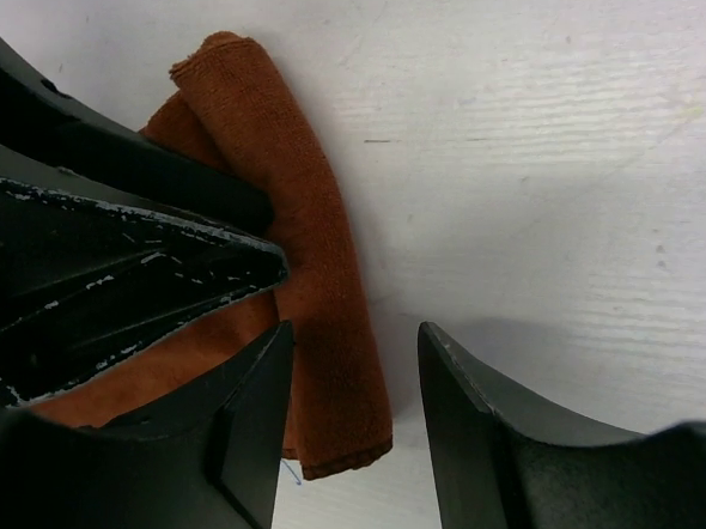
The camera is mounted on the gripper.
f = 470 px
Pixel (373, 217) closer than 10 centimetres to the lens?
No.
I want to know how far pixel (34, 362) is from pixel (635, 53). Give it in cm.
18.7 centimetres.
Determine whether pixel (635, 53) is positioned farther from the camera than pixel (163, 129).
No.
Determine whether pixel (154, 170) is positioned at a distance of less than 8 centimetres from the camera.
No.
what is distance of pixel (105, 151) to the camera
Give it in cm.
15.1 centimetres.
